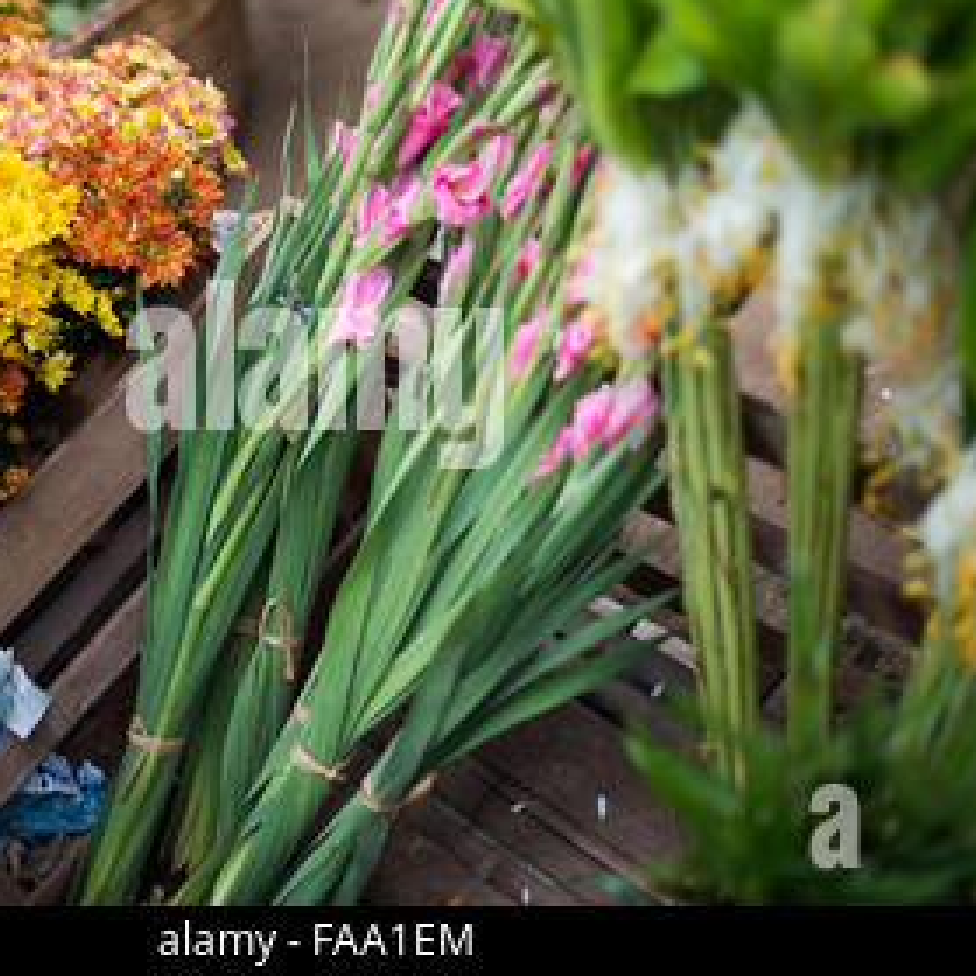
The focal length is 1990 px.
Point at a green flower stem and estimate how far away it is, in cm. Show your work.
Location: (715, 536)
Opposite edges: (697, 337), (732, 781)
Size in pixels = √((732 - 697)² + (781 - 337)²) = 445 px
Physical size ≈ 33.5 cm
Depth = focal length · physical size / size in pixels = 1990 · 33.5 / 445 = 149.8 cm
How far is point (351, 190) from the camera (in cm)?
173.3
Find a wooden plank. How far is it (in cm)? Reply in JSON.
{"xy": [40, 739], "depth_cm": 177.8}
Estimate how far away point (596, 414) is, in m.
1.546
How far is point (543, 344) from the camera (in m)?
1.578
